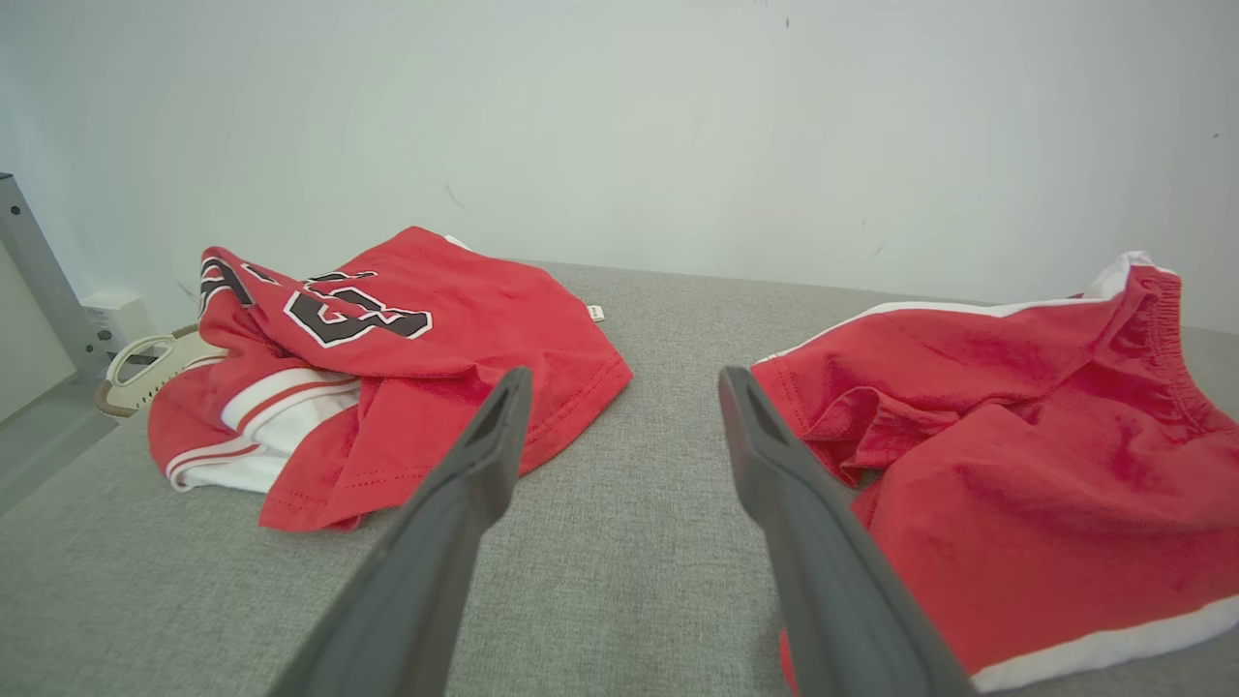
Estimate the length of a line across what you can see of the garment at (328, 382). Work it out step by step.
Physical span ≈ 24.0 cm
Edge pixels: (153, 400), (619, 354)
Span in the image = √((619 - 153)² + (400 - 354)²) = 468 px
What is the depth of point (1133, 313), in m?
0.247
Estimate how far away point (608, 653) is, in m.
0.159
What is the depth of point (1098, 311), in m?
0.238
